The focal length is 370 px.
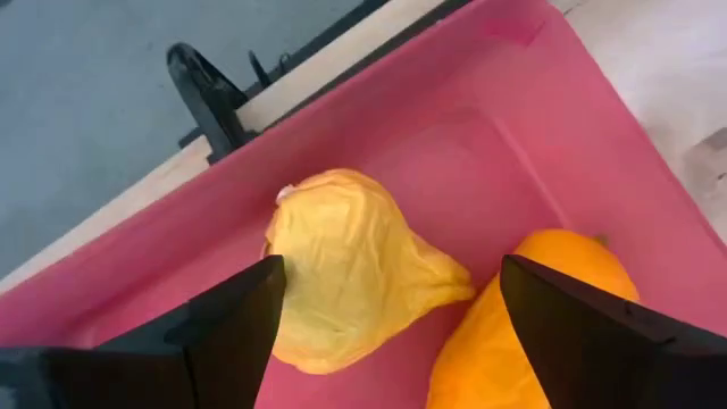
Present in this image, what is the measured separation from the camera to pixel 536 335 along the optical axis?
3.53 inches

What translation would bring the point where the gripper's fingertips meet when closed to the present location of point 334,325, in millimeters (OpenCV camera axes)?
(-20, 18, 6)

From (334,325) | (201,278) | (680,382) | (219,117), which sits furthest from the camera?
(201,278)

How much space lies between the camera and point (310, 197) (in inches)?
4.57

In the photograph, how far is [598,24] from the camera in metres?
0.173

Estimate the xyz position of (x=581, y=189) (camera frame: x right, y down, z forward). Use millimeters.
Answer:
(99, -8, 167)

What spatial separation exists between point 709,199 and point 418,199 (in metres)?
0.128

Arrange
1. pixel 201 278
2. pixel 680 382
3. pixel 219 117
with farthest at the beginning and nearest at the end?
pixel 201 278, pixel 219 117, pixel 680 382

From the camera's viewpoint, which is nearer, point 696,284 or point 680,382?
point 680,382

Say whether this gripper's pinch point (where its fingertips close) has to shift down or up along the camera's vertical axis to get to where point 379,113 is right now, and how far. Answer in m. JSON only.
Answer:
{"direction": "up", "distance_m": 0.063}

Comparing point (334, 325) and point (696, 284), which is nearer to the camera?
point (334, 325)

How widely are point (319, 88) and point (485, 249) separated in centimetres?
11.0

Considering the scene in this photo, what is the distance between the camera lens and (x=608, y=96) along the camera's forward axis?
0.170m

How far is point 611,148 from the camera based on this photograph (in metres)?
0.167

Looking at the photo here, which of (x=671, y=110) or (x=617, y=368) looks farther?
(x=671, y=110)

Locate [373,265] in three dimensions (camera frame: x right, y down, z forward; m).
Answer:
(0.002, 0.018, 0.117)

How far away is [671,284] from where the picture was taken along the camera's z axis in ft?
0.522

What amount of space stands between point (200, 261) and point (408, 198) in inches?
4.24

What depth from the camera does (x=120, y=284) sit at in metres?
0.168

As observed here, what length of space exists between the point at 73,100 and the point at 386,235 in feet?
3.650

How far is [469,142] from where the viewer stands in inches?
6.88

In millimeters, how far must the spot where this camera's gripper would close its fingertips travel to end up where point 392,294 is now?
19

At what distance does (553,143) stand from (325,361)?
138 millimetres

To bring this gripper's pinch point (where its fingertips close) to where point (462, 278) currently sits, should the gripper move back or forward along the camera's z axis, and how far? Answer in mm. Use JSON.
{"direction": "forward", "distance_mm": 30}

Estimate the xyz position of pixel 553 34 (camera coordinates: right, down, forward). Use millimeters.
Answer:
(90, -83, 175)

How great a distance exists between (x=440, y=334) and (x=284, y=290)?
9.2 cm

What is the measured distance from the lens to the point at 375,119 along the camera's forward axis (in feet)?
0.563
